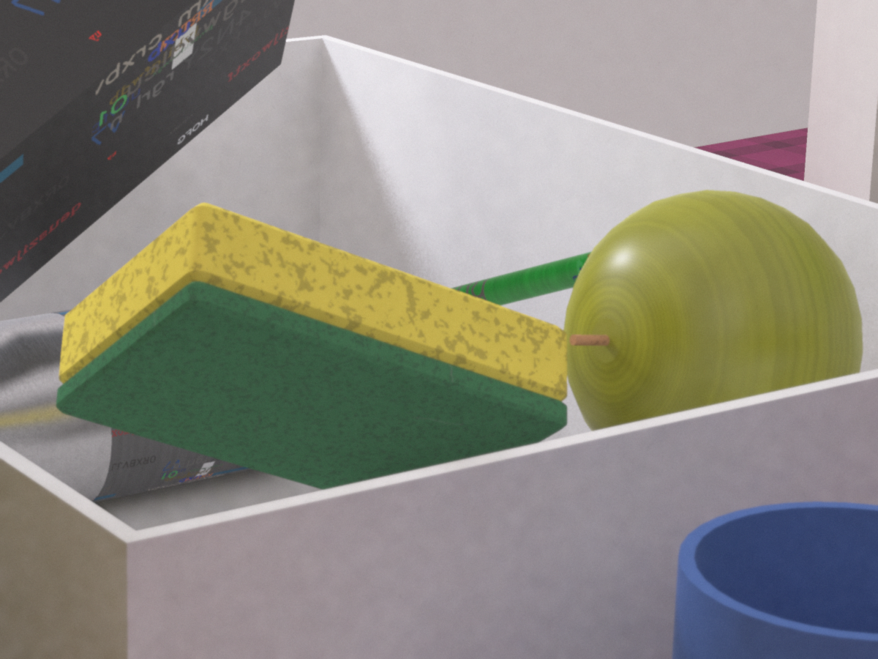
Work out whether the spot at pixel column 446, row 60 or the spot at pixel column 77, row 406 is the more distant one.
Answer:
the spot at pixel column 446, row 60
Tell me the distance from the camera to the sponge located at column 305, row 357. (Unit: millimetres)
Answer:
540 mm
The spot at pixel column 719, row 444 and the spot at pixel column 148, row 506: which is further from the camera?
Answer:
the spot at pixel column 148, row 506
